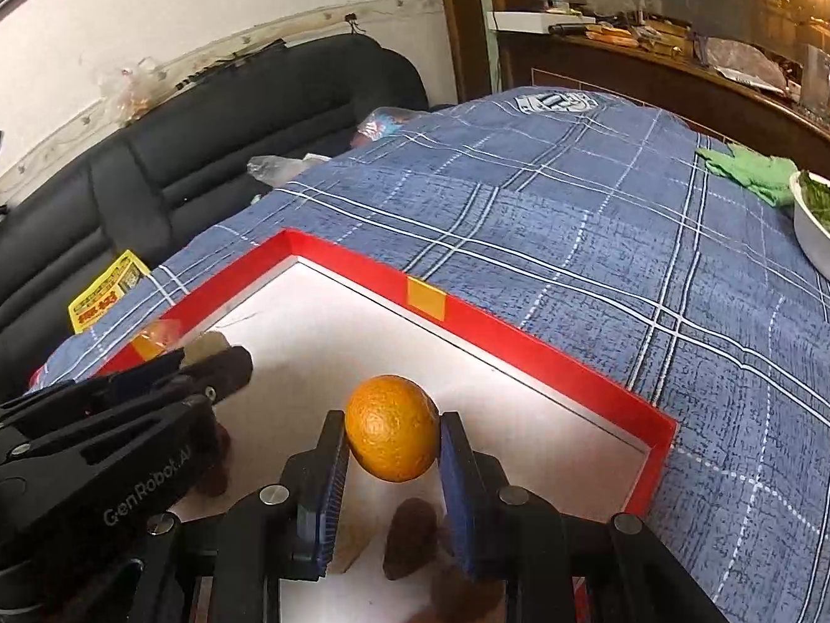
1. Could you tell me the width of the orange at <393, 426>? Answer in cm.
Approx. 2.5 centimeters.
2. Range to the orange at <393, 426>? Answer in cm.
Approx. 10.1 centimeters.
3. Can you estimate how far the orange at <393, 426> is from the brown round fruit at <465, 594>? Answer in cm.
Approx. 7.6 centimeters.
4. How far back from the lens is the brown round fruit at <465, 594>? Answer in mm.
Approx. 114 millimeters.
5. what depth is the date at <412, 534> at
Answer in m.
Approx. 0.133 meters.
